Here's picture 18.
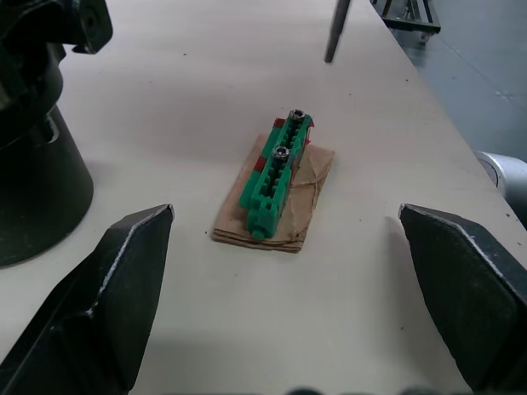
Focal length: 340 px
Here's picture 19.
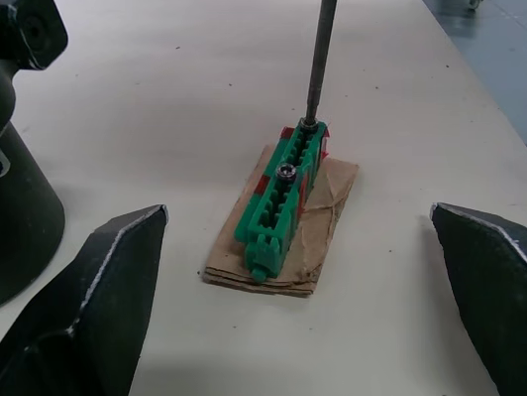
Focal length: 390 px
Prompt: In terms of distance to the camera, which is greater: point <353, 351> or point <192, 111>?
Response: point <192, 111>

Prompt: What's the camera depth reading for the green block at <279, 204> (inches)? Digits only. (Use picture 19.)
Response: 3.9

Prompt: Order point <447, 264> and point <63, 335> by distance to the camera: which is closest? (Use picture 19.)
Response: point <63, 335>

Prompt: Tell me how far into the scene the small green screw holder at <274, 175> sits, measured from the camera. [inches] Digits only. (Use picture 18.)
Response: 4.2

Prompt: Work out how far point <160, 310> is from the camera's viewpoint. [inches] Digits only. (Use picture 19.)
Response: 3.8

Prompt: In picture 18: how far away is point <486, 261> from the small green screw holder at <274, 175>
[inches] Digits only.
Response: 2.4

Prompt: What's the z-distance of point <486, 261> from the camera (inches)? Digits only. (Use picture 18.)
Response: 2.6

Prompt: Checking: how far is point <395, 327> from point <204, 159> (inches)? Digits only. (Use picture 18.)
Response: 3.4

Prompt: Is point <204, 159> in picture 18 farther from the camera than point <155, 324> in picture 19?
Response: yes

